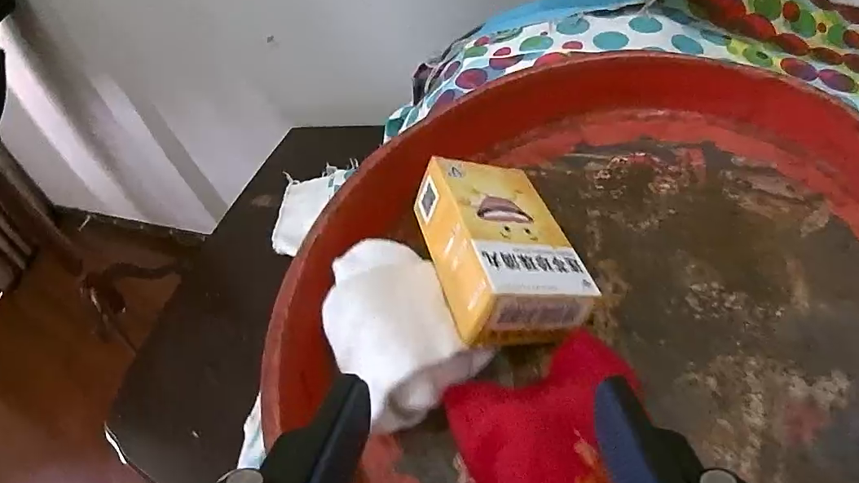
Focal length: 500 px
How wide is the yellow box at [502, 248] where the fingers would close on it? No need to be exact. Don't use digits.
Answer: two inches
So which is further, the white sock at [391, 330] or the red sock at [546, 469]?
Answer: the white sock
How far into the scene is the yellow box at [502, 248], counting from the camera? No need to be exact. Don't use digits.
Answer: eight inches
